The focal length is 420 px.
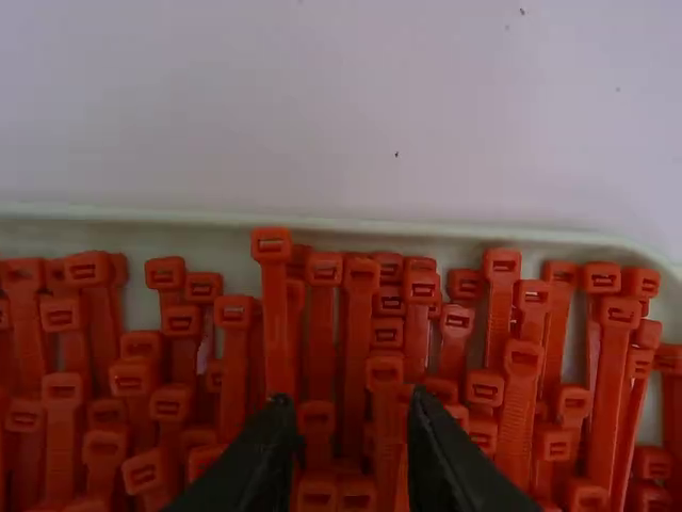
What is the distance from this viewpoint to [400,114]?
0.127 metres

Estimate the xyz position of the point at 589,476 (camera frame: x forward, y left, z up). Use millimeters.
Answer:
(112, -65, -59)

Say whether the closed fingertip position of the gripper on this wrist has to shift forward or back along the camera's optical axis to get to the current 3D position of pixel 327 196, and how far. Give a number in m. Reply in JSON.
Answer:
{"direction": "forward", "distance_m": 0.028}

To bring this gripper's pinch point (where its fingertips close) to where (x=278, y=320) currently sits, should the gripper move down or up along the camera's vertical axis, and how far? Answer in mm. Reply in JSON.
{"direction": "up", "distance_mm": 20}

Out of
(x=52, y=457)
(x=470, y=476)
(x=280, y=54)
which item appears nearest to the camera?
(x=470, y=476)

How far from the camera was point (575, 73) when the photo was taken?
0.441ft

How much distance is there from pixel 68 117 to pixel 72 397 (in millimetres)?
76

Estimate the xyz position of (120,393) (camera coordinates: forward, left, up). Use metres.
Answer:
(0.096, 0.053, -0.031)

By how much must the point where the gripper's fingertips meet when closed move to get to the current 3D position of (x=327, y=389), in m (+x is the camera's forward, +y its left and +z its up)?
(0.012, 0.006, 0.001)

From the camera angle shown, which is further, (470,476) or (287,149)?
(287,149)

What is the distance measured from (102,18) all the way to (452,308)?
12.9cm

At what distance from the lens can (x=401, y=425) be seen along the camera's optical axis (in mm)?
102

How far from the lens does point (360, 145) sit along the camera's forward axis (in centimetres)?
12.5

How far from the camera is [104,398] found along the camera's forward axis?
101mm

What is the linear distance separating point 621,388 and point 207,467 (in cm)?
11.1

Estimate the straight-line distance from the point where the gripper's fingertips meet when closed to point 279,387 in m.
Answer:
0.019

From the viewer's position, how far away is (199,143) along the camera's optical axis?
0.119 metres

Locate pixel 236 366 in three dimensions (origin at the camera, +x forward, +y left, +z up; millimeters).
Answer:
(102, 28, -26)

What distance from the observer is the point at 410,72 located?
12.8cm

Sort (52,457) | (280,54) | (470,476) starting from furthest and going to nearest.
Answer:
(280,54), (52,457), (470,476)

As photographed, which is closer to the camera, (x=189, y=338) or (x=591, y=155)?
(x=189, y=338)

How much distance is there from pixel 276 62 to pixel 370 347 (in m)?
0.087

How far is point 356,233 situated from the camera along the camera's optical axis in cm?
11.1

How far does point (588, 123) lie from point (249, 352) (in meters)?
0.126

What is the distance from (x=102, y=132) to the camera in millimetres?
116
